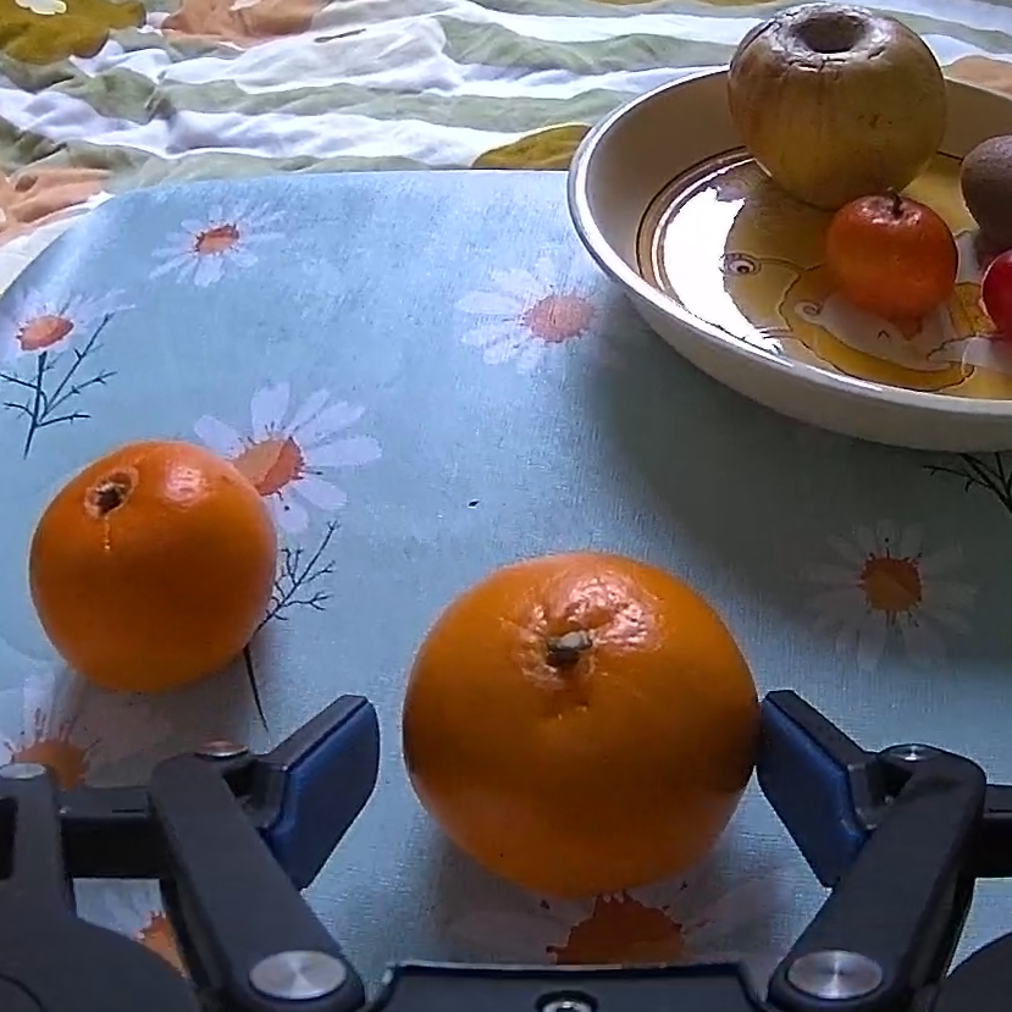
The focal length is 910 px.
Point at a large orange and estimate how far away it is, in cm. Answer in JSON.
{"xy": [581, 717], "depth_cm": 12.5}
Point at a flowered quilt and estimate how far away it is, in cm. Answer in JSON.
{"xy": [336, 26], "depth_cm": 94.2}
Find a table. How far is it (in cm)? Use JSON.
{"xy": [458, 343], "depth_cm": 26.2}
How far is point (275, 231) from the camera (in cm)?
31.3
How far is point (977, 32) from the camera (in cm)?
84.0
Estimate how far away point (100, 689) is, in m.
0.19
